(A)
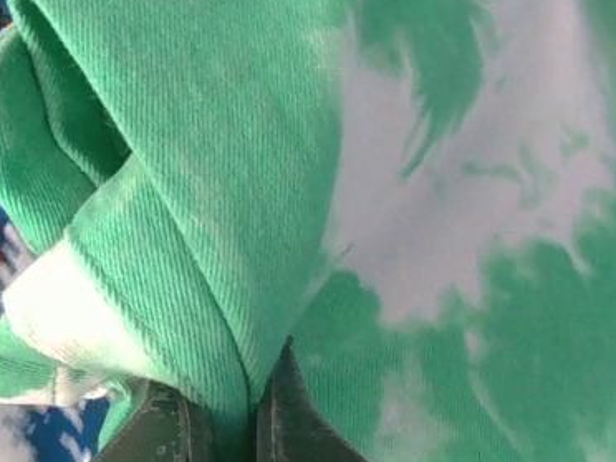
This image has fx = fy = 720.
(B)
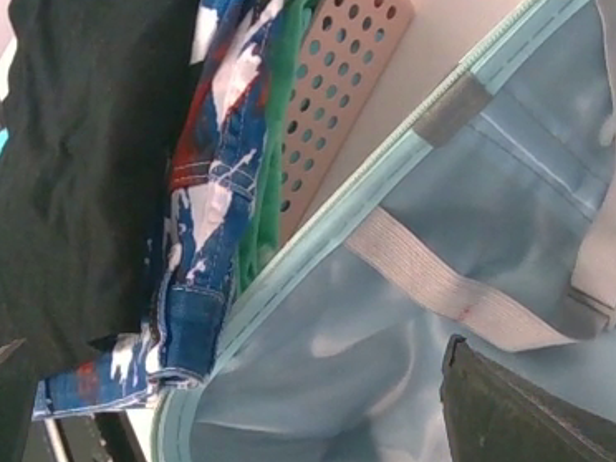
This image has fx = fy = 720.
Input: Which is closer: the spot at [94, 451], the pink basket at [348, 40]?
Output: The pink basket at [348, 40].
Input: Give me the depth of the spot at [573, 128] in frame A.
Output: 175 millimetres.
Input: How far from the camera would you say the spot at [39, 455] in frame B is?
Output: 583 millimetres.
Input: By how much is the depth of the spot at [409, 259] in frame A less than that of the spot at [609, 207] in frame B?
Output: 190 millimetres.
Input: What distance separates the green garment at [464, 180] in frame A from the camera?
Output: 154 millimetres.
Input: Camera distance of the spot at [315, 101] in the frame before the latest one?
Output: 112 millimetres.
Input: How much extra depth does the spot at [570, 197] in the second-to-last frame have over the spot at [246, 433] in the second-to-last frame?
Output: 73 millimetres.
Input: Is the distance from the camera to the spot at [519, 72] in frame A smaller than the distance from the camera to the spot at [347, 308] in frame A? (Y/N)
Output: N.
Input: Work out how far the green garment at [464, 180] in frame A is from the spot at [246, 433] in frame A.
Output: 78 millimetres.
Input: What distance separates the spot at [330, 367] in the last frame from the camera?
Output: 370 millimetres.
